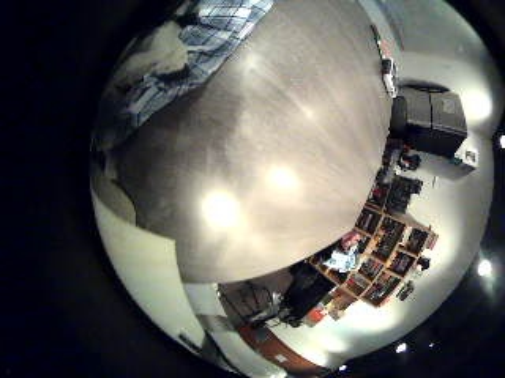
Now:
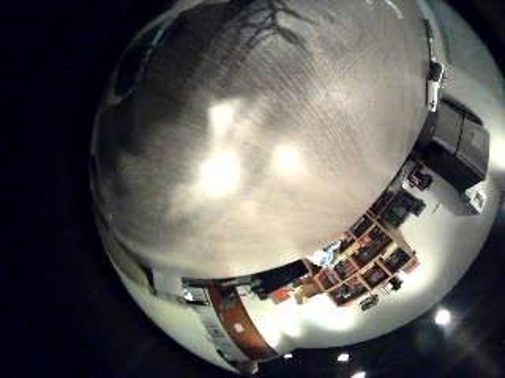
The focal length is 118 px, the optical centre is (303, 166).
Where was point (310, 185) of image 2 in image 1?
[330, 146]
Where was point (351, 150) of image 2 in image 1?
[344, 126]
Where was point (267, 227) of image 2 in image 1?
[312, 181]
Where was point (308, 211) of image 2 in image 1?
[332, 170]
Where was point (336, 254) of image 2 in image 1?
[358, 255]
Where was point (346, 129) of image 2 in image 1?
[339, 114]
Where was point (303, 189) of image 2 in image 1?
[327, 149]
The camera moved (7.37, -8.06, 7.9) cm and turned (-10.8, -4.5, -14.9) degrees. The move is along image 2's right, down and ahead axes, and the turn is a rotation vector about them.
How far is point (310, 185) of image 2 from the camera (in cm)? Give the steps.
In image 1: (330, 146)
Lens distortion: small
Without the rotation = (330, 146) rotated by (10.8, 4.5, 14.9) degrees = (349, 131)
Shift in y = 131 - 185 = -54 px
Pixels from centre = 131 - 166 = -35 px
Depth = (focal length * move down - pixels from centre * move ahead) / shift = (118 * (-8.06) - (-35) * 7.9) / (-54) = (-951.08 - (-276.5)) / (-54) = -674.58 / (-54) = 12.5 cm
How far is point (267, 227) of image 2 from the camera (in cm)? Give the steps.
In image 1: (312, 181)
Lens distortion: too large to triangulate
Estimated depth ~ 12.9 cm
